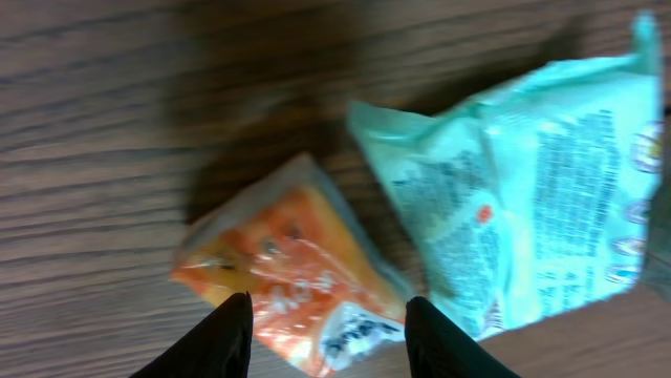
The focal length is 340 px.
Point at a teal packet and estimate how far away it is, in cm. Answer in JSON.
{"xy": [518, 174], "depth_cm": 9.6}
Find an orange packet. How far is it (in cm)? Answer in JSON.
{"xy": [280, 247], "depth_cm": 10.1}
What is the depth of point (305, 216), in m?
0.099
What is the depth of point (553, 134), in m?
0.090
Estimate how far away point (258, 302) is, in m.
0.107
